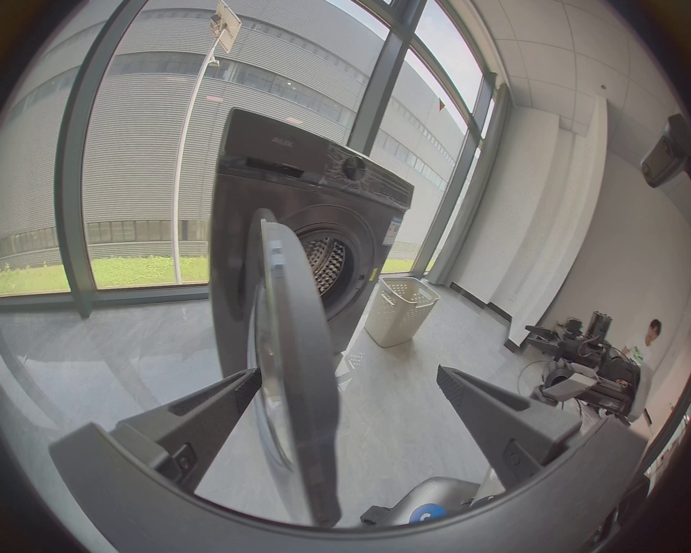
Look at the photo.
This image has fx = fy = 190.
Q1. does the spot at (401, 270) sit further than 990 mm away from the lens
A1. yes

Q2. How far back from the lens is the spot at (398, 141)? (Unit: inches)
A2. The camera is 43.7 in from the spot at (398, 141).

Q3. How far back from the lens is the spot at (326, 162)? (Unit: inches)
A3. I'd say 14.6 in.

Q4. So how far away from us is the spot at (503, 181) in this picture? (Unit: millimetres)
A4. Approximately 1732 mm.

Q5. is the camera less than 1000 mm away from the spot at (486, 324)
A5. no

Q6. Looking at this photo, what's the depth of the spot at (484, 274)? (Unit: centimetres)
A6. 212.0 cm, roughly.

